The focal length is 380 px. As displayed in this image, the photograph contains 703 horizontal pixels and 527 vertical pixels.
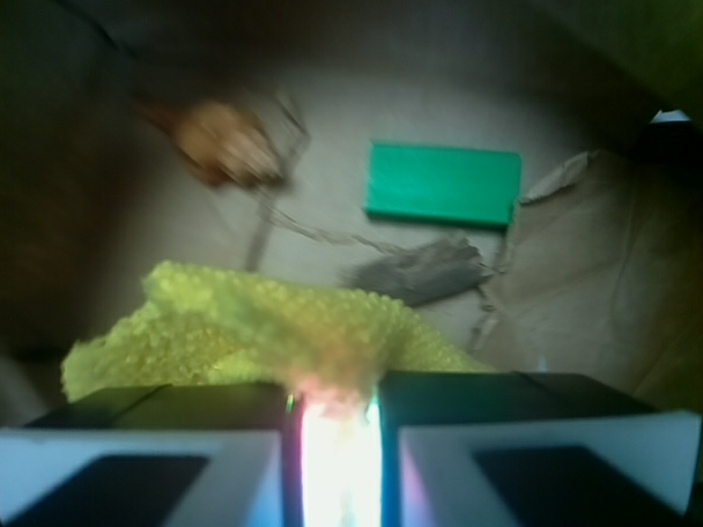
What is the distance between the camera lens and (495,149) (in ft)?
0.540

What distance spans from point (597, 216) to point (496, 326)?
60 mm

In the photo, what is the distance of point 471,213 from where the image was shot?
0.502 feet

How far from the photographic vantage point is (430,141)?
0.548ft

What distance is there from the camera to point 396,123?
0.168 metres

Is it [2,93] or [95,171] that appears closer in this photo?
[2,93]

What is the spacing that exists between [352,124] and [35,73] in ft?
0.430

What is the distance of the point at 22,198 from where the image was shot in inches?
5.88

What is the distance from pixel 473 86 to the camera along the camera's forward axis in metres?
0.161

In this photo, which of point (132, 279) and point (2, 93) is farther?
point (132, 279)

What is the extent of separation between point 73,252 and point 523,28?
21.6cm

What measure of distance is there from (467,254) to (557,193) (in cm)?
4.4

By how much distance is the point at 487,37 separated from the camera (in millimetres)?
146

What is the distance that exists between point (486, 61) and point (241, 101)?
10.6 centimetres

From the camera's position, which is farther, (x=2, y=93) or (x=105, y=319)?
(x=105, y=319)

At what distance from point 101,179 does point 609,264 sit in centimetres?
23.2

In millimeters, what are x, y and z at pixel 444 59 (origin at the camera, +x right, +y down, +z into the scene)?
(39, -84, 158)

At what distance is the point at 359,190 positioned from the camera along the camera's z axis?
0.557ft

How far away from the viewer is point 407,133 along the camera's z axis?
0.551 feet

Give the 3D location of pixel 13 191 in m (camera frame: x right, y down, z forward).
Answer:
(-0.143, -0.031, 0.144)

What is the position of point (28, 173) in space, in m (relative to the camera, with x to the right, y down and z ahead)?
(-0.140, -0.040, 0.149)
